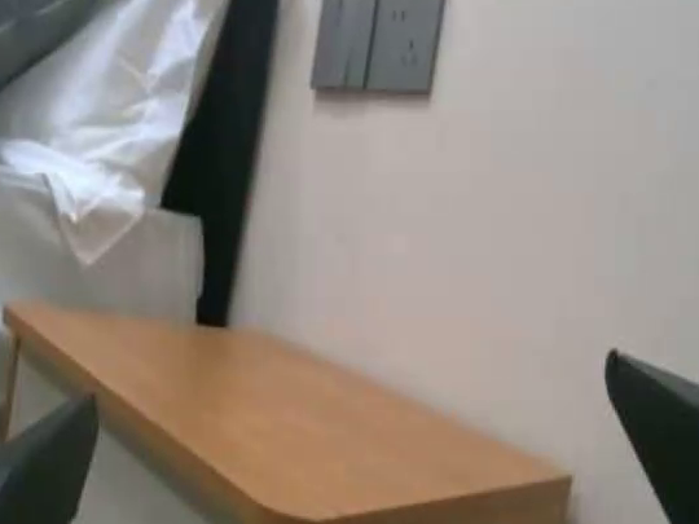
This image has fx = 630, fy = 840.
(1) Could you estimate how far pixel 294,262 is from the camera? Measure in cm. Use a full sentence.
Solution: Looking through the camera, pixel 294,262 is about 83.0 centimeters away.
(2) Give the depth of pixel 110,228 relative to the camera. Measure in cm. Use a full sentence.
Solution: Measured from the camera, pixel 110,228 is 70.2 centimeters away.
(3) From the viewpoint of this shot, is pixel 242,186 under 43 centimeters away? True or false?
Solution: false
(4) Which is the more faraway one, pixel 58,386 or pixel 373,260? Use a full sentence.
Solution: Of pixel 58,386 and pixel 373,260, the one farther from the camera is pixel 373,260.
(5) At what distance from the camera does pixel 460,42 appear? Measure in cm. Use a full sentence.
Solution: Pixel 460,42 is at a depth of 69.7 centimeters.
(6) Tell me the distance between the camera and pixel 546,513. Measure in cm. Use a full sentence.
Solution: Pixel 546,513 is at a depth of 54.5 centimeters.
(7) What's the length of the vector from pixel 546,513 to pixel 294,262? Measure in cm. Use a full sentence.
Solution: Measured in 3D, the distance from pixel 546,513 to pixel 294,262 is 40.9 centimeters.
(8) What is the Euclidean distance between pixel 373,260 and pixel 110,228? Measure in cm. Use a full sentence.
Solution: The Euclidean distance from pixel 373,260 to pixel 110,228 measures 30.4 centimeters.
